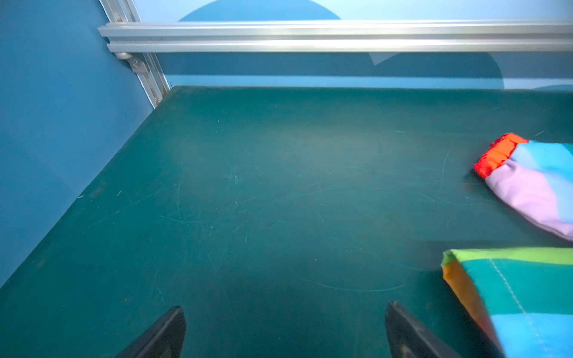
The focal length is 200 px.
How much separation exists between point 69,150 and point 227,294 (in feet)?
0.985

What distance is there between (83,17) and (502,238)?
0.575 meters

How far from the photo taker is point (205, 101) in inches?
13.56

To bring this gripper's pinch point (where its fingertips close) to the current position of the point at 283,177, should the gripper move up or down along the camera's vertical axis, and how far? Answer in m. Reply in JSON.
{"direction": "up", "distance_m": 0.069}

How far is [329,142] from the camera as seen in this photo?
26.7 cm

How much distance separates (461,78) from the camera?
338mm

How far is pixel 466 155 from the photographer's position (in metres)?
0.245

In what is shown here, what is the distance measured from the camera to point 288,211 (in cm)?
20.4

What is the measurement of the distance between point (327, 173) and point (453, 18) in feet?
0.995

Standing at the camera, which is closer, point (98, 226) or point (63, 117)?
point (98, 226)

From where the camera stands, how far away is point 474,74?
13.08 inches

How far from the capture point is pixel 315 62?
34.4cm

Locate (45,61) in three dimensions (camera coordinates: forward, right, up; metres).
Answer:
(0.257, -0.303, 0.161)

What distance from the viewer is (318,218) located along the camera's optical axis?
7.80 inches

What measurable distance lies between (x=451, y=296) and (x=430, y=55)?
342 millimetres

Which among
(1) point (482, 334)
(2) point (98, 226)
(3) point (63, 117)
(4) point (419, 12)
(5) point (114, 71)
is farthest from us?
(5) point (114, 71)

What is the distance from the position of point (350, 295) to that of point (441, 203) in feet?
0.446

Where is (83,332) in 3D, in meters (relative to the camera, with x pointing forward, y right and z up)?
(0.146, -0.146, -0.094)

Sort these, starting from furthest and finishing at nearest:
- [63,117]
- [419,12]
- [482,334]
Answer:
[419,12]
[63,117]
[482,334]

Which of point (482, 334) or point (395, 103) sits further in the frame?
point (395, 103)

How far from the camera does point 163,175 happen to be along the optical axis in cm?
24.0

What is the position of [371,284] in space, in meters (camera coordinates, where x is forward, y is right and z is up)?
(0.160, 0.071, -0.067)

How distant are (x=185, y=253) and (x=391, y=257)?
18.2cm

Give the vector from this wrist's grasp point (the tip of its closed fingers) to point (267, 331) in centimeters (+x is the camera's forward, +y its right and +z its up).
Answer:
(4.9, -1.0, -4.1)

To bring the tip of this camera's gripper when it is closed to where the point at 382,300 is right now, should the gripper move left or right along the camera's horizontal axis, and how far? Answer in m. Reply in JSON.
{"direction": "right", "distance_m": 0.078}

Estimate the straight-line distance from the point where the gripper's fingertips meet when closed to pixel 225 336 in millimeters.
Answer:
76

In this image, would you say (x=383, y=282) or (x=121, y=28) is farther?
(x=121, y=28)
